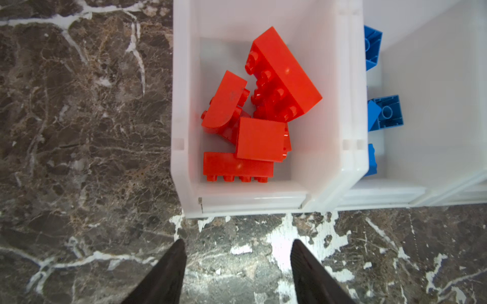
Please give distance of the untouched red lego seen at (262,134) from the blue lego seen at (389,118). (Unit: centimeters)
About 15.8 cm
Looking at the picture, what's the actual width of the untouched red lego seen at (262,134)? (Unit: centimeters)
About 3.9 cm
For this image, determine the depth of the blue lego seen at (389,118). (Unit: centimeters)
About 19.0 cm
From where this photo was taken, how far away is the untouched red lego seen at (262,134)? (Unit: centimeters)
About 14.1 cm
